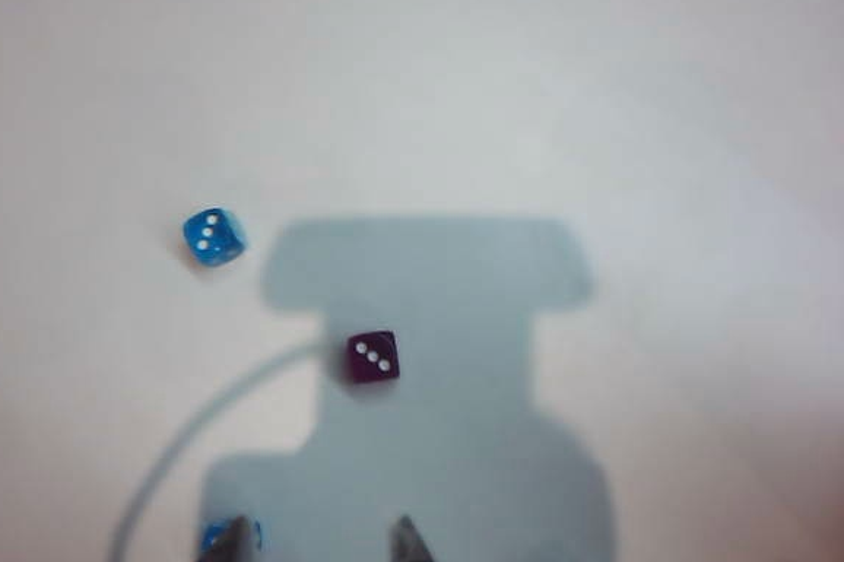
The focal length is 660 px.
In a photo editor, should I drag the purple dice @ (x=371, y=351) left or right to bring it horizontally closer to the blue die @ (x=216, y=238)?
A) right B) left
B) left

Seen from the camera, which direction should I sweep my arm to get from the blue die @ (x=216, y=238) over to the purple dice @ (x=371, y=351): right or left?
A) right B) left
A) right

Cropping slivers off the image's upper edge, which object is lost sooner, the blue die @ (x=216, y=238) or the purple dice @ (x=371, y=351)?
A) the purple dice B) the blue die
B) the blue die

